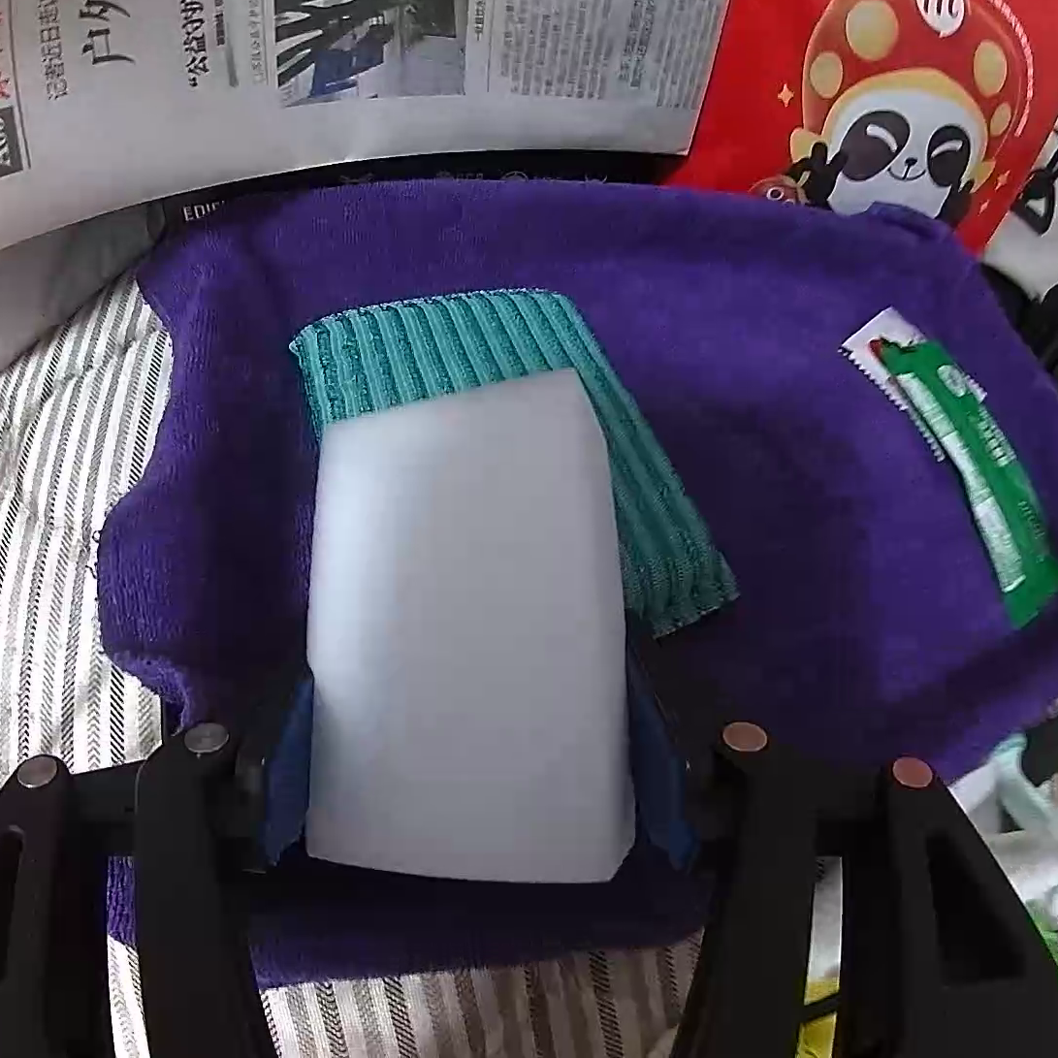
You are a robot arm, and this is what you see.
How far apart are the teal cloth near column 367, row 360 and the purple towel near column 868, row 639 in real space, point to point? approx. 16.5 cm
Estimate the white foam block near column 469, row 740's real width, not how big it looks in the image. approx. 5.4 cm
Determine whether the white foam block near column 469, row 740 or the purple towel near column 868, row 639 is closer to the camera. the white foam block
